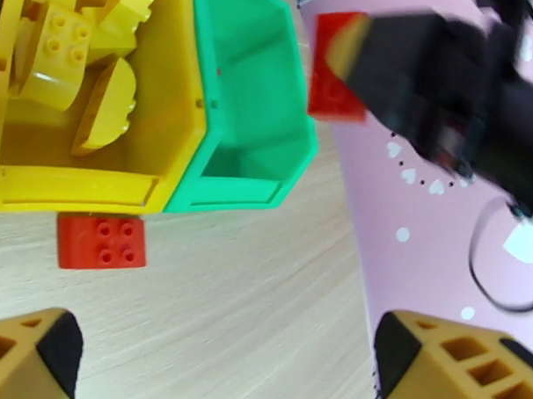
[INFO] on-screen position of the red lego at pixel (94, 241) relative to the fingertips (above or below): above
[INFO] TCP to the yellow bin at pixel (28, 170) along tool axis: 8cm
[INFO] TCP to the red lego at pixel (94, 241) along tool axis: 10cm
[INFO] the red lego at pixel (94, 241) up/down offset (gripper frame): down by 6cm
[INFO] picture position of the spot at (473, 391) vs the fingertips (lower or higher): lower
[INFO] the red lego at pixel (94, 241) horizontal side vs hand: left
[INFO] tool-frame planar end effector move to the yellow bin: left by 10cm, up by 0cm
